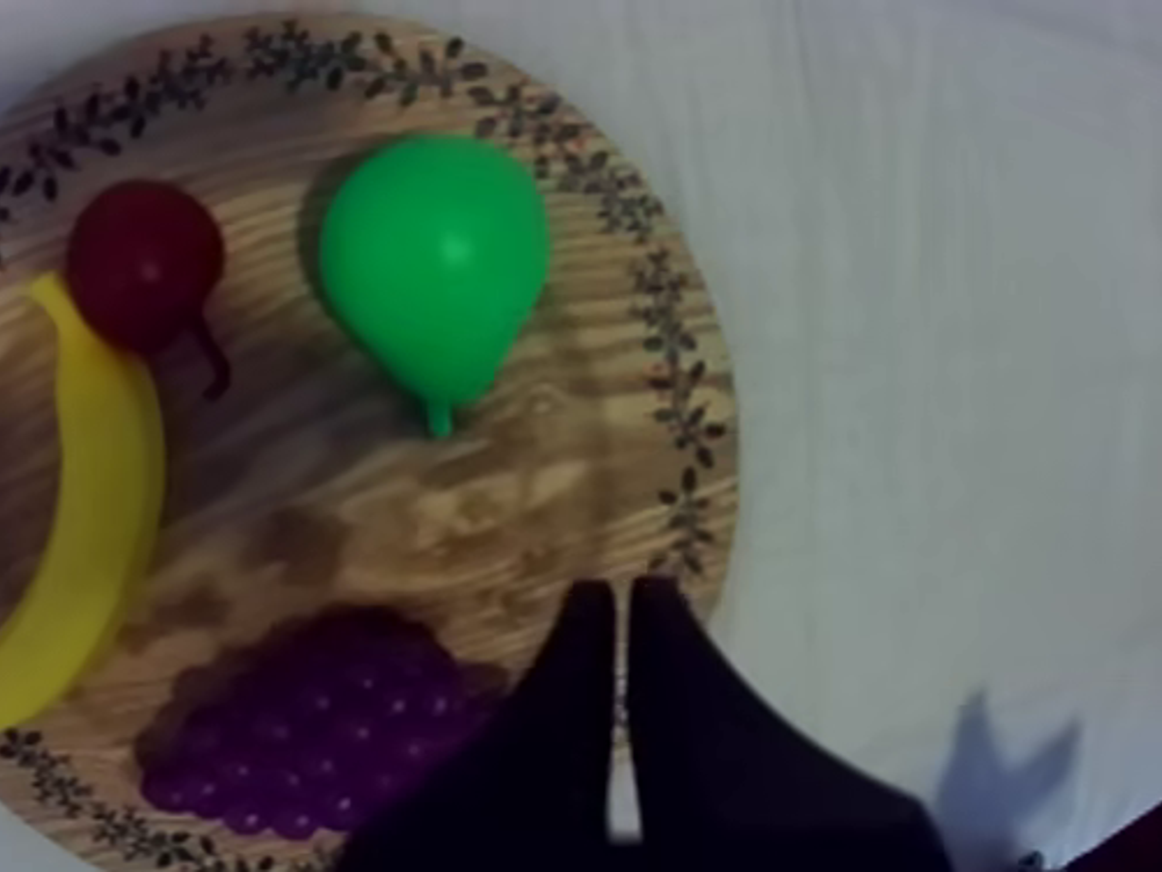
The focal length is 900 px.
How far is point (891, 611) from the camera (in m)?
0.398
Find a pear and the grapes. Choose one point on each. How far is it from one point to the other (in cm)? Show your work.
Pear: at (437, 251), depth ≈ 24.0 cm
Grapes: at (307, 717), depth ≈ 26.6 cm
Difference across the image ≈ 14.9 cm
Depth difference = 26.6 − 24.0 = 2.6 cm
Straight-line distance = √(difference across the image² + depth difference²) = √(14.9² + 2.6²) = 15.1 cm
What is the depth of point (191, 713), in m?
0.274
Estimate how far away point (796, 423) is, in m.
0.366
